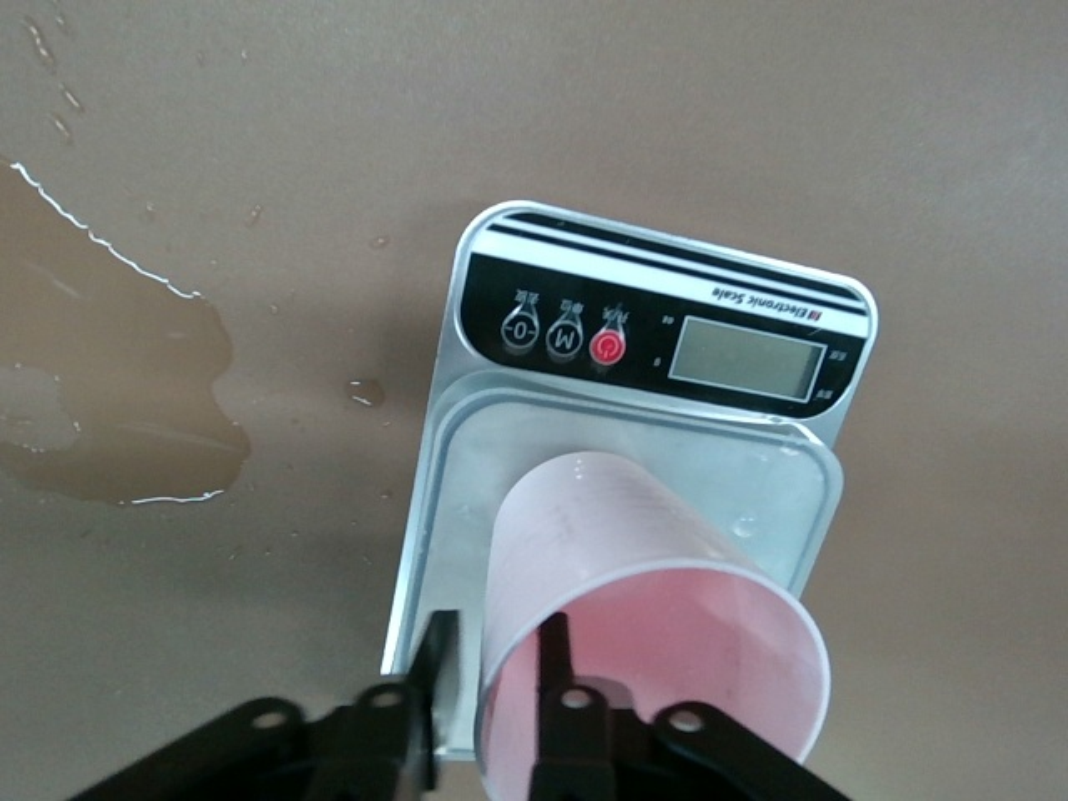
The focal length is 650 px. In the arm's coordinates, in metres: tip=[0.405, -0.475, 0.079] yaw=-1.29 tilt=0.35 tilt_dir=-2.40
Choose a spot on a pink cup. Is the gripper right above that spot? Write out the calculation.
Pink cup: at (676, 618)
Spot straight below the gripper: (498, 652)
Error right in the picture ≈ 0.056 m
Error up in the picture ≈ -0.017 m (as if seen from straight overhead; perspective puts the point's pixel above the landing spot)
Picture right, in the arm's axes = (cos(yaw), sin(yaw)) = (cos(-1.29), sin(-1.29)) = (0.277, -0.961)
Picture up, in the arm's axes = (-sin(yaw), cos(yaw)) = (0.961, 0.277)
Move = error right * picture right + error up * picture up = 0.056 * (0.277, -0.961) + (-0.017) * (0.961, 0.277) = (-0.001, -0.059) m
Goal = tip + move = (0.405, -0.475) + (-0.001, -0.059) = (0.404, -0.534) m
Distance to move = sqrt((-0.001)^2 + (-0.059)^2) = 0.059 m
Lined up (within 0.02 m)? 0.059 >= 0.02, so no
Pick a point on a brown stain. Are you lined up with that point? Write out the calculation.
Brown stain: at (136, 351)
Spot straight below the gripper: (498, 652)
Error right in the picture ≈ -0.106 m
Error up in the picture ≈ 0.060 m
Picture right, in the arm's axes = (cos(yaw), sin(yaw)) = (cos(-1.29), sin(-1.29)) = (0.277, -0.961)
Picture up, in the arm's axes = (-sin(yaw), cos(yaw)) = (0.961, 0.277)
Move = error right * picture right + error up * picture up = -0.106 * (0.277, -0.961) + 0.060 * (0.961, 0.277) = (0.028, 0.118) m
Goal = tip + move = (0.405, -0.475) + (0.028, 0.118) = (0.433, -0.357) m
Distance to move = sqrt(0.028^2 + 0.118^2) = 0.121 m
Lined up (within 0.02 m)? 0.121 >= 0.02, so no
